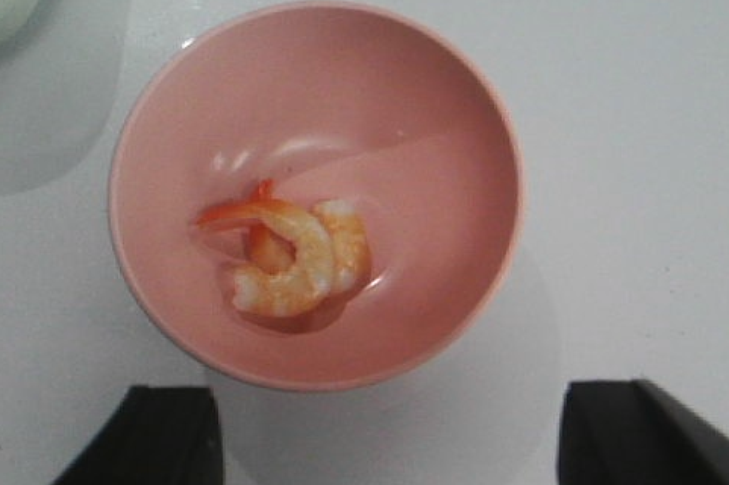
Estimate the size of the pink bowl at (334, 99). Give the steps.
Real size ≈ 13.6 cm
Edges: (109, 197), (522, 197)
Apparent size = 522 - 109 = 413 px
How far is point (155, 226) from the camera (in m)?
0.258
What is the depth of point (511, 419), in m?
0.281
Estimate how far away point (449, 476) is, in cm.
27.5
